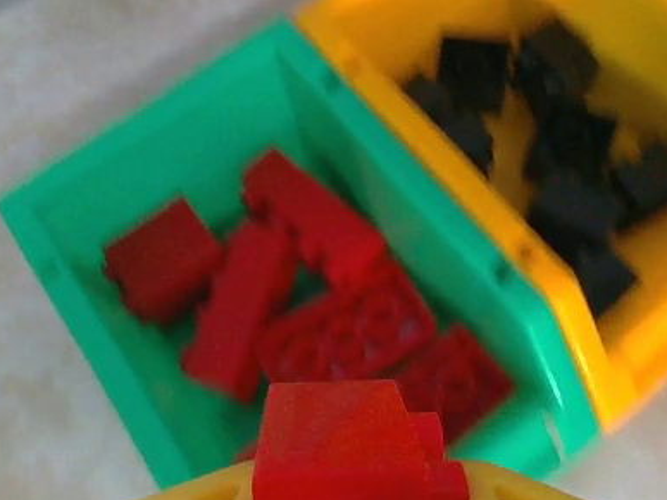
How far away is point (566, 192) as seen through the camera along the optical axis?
0.26 metres

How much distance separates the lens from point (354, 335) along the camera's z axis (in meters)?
0.26

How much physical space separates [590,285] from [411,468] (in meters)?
0.19

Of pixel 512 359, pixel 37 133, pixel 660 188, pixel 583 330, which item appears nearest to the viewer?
pixel 583 330

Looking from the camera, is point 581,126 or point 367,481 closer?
point 367,481

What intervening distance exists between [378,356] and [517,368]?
52 millimetres

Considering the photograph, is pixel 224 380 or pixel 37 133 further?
pixel 37 133

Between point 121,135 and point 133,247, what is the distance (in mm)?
49

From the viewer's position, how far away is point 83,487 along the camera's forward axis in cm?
26.7

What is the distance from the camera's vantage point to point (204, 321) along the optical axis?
25.3cm

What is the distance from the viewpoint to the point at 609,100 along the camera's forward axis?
0.981ft

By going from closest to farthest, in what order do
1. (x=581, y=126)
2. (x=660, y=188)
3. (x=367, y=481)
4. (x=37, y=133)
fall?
1. (x=367, y=481)
2. (x=660, y=188)
3. (x=581, y=126)
4. (x=37, y=133)

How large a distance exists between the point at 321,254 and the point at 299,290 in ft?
0.09

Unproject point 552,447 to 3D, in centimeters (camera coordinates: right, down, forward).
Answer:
(7.3, 6.5, 22.2)

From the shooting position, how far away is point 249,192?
274 mm

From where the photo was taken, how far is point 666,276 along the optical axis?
270mm

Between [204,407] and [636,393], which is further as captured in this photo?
[204,407]

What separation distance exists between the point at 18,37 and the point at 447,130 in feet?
0.77

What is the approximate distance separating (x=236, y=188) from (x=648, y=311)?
16.8 centimetres

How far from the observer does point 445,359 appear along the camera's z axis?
248mm

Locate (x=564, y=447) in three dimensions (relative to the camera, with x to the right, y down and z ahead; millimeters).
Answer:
(76, 65, 221)

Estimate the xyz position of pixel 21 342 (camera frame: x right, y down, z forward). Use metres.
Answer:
(-0.133, 0.039, 0.292)

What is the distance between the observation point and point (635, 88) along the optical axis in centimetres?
28.1
